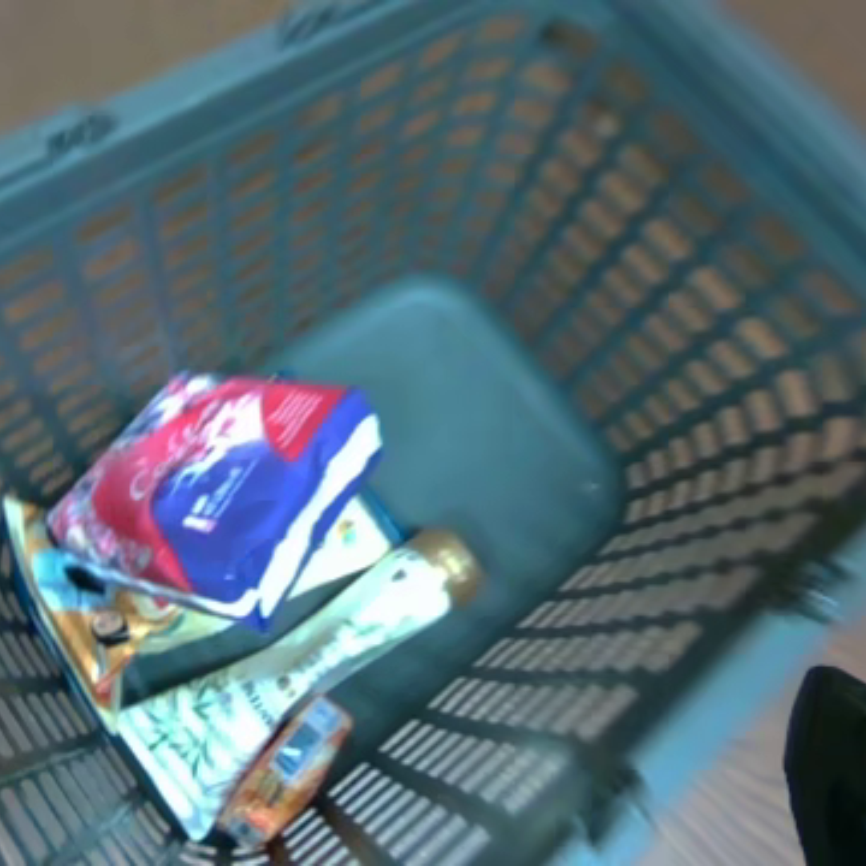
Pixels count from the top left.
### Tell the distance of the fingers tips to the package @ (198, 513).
281 mm

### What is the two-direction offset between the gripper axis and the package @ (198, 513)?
78 mm to the left; 121 mm down

